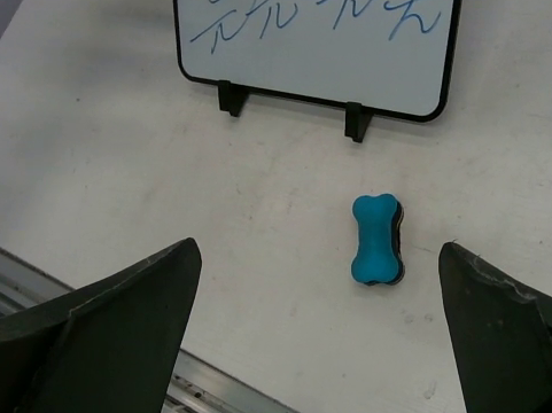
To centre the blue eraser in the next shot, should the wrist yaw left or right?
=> right
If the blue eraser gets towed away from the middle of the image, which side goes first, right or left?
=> right
